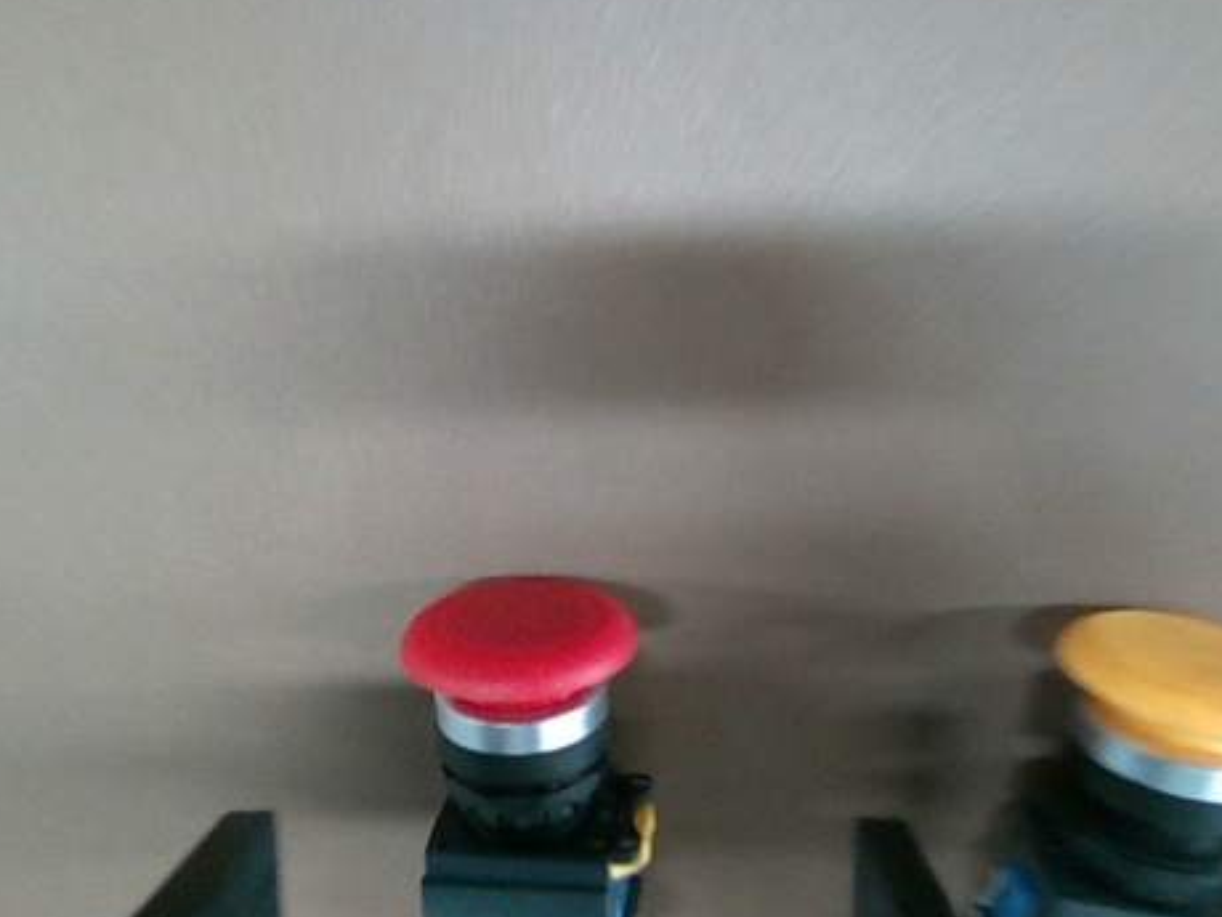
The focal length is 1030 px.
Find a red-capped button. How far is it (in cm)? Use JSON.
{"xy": [516, 649], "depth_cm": 16.4}
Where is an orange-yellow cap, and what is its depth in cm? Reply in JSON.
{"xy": [1202, 695], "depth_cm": 15.5}
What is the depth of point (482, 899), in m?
0.170
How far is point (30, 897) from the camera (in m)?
0.215
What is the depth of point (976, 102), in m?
0.162
